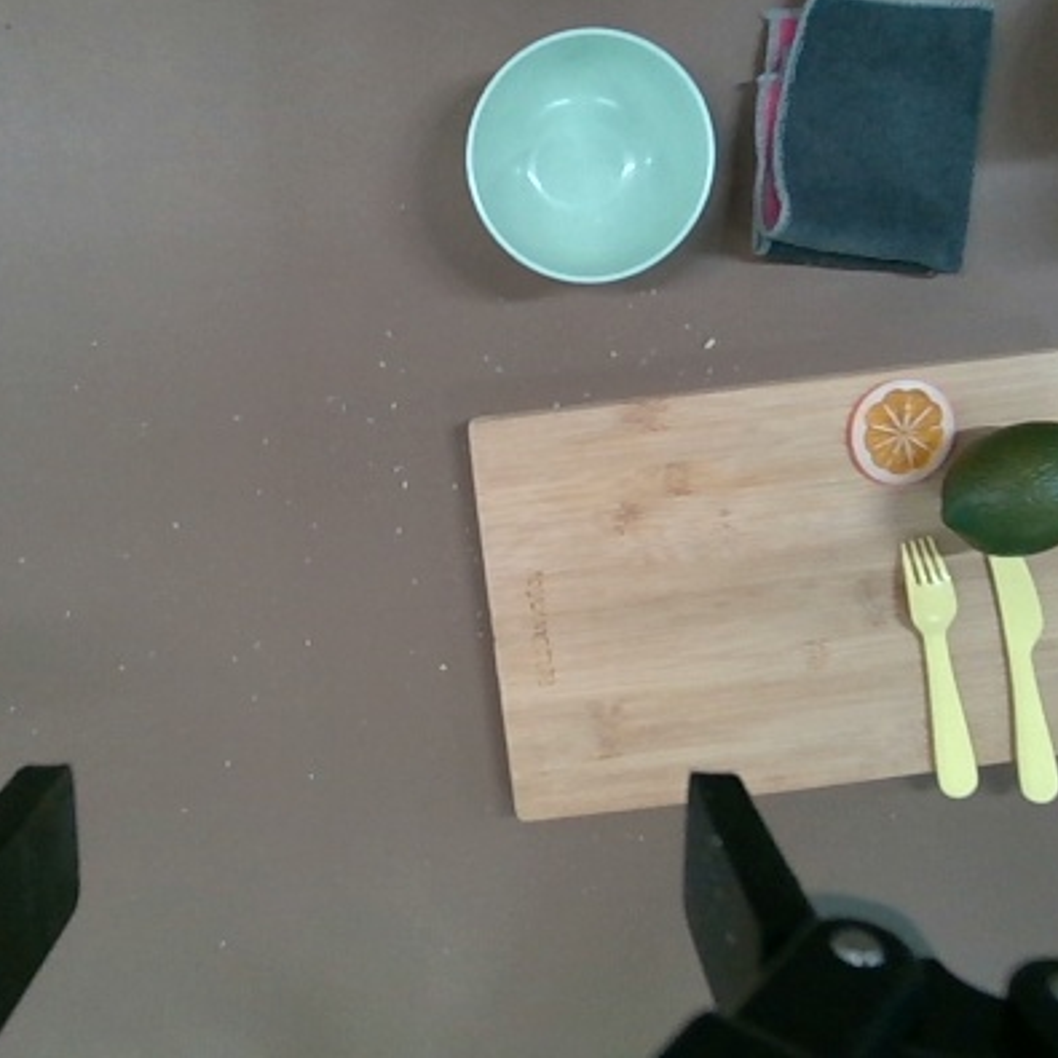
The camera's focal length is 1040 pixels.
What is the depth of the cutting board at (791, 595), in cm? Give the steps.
True size ≈ 23.9 cm
Endpoints: (766, 383), (815, 787)
Apparent size = √((815 − 766)² + (787 − 383)²) = 407 px
Depth = focal length × true size ÷ apparent size = 1040 × 23.9 ÷ 407 = 61.1 cm
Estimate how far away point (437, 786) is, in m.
0.612
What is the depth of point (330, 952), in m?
0.631
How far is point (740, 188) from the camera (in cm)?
55.5
